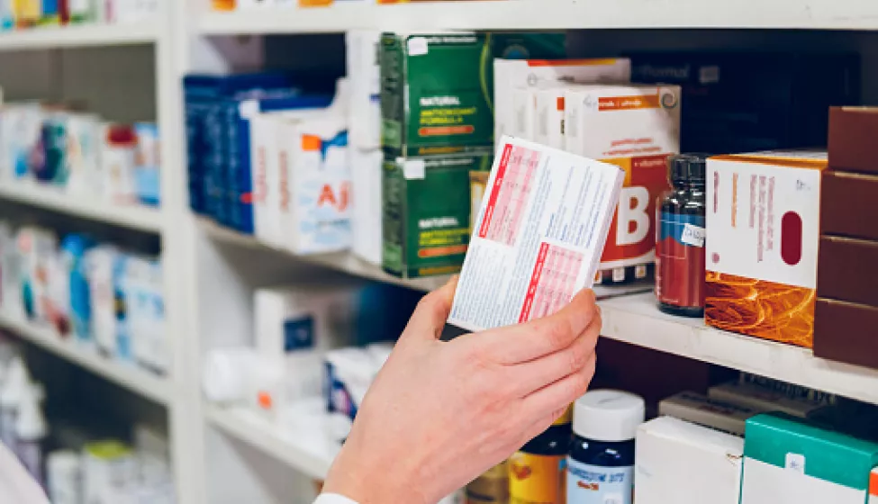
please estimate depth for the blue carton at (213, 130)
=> 58.1 inches.
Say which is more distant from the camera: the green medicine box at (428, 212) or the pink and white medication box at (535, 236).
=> The green medicine box.
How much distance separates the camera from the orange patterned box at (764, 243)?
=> 39.5 inches.
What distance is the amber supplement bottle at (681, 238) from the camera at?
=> 41.6 inches.
